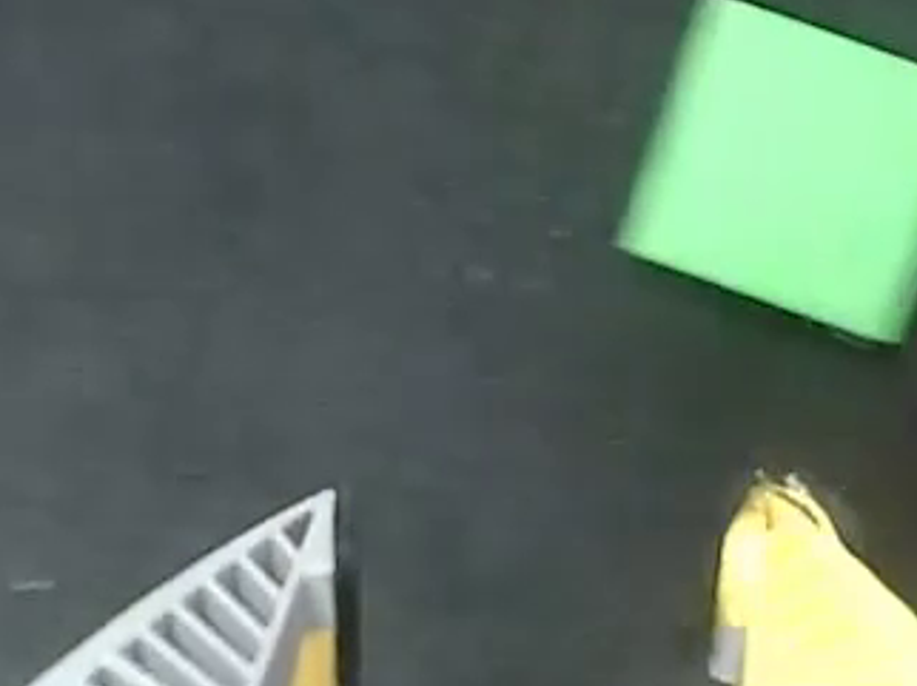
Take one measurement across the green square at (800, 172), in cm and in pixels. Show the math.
Physical size: about 3.5 cm
Edges: (753, 301), (850, 37)
Apparent size = sqrt((850 - 753)^2 + (301 - 37)^2) = 281 px
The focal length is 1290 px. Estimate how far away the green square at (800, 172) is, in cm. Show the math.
Depth = focal length * physical size / apparent size = 1290 * 3.5 / 281 = 16.1 cm
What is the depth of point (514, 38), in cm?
17.4
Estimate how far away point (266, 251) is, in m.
0.18
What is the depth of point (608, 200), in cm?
17.4
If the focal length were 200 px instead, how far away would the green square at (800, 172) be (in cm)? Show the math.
Depth = focal length * physical size / apparent size = 200 * 3.5 / 281 = 2.5 cm
